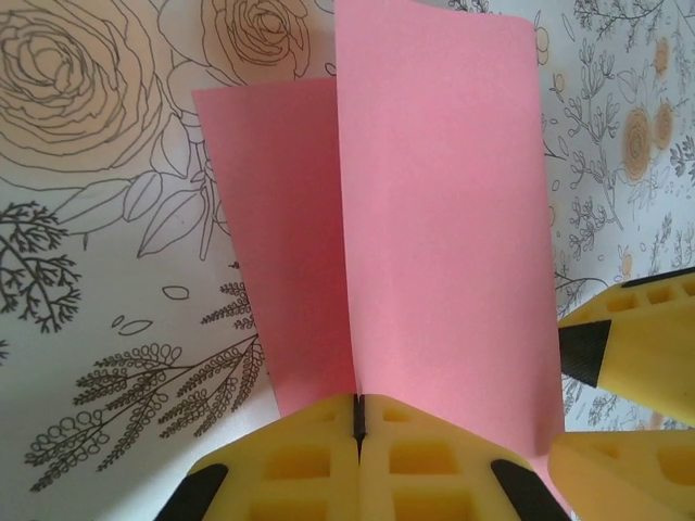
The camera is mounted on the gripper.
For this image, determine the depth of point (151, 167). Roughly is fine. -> 3 inches
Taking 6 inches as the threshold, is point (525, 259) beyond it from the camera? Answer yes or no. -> no
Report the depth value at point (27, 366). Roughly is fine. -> 3 inches
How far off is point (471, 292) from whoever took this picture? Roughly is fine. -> 5 inches
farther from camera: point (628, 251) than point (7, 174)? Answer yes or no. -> yes
